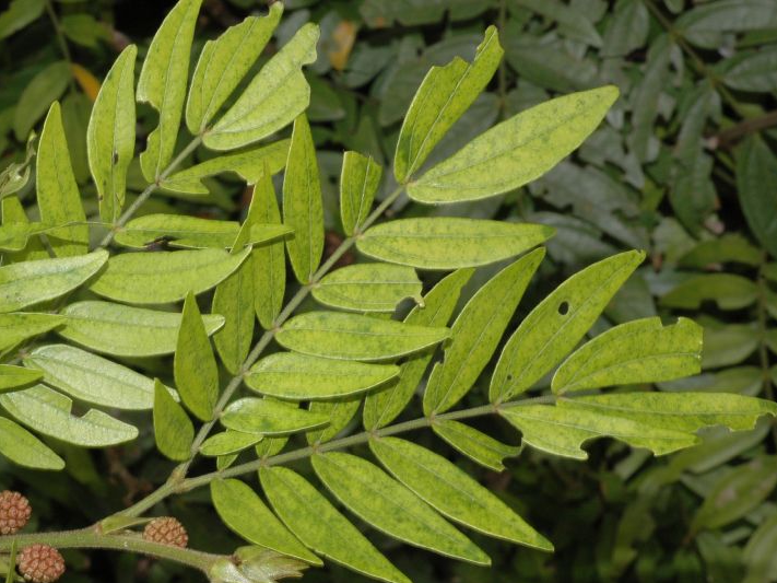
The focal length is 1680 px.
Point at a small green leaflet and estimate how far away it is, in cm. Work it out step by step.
Position in the image: (516, 149)
Endpoints: (413, 199), (616, 96)
Apparent span = sqrt((616 - 413)^2 + (199 - 96)^2) = 228 px
Real span ≈ 4.3 cm
Distance from the camera = focal length * real span / apparent span = 1680 * 4.3 / 228 = 31.7 cm
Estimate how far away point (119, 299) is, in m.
0.330
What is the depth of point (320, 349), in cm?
32.9
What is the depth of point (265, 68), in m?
0.342
